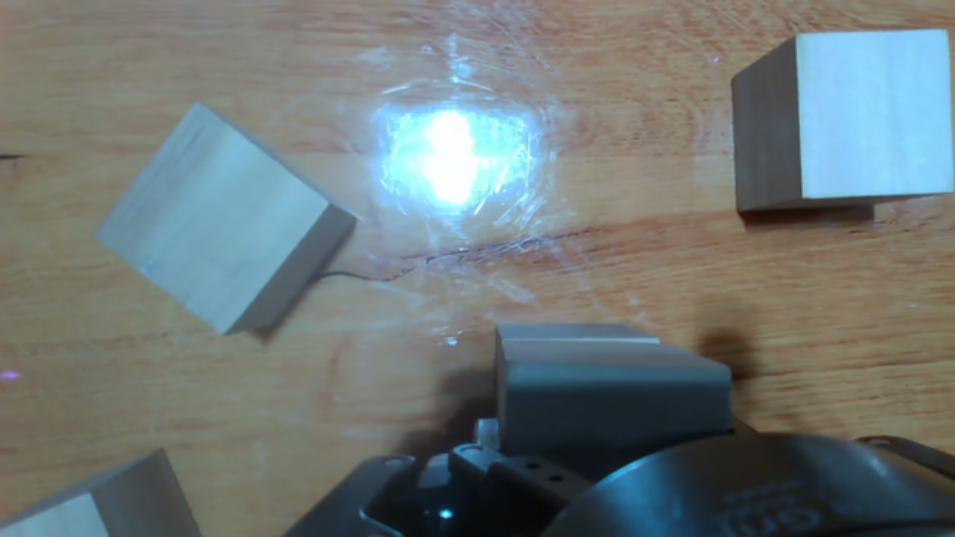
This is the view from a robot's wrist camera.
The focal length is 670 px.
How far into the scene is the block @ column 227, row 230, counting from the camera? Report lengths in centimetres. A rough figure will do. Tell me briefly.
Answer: Relative to the camera, the block @ column 227, row 230 sits at a depth of 24 cm.
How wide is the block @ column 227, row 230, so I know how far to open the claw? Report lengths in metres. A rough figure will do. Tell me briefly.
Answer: The breadth of the block @ column 227, row 230 is about 0.07 m.
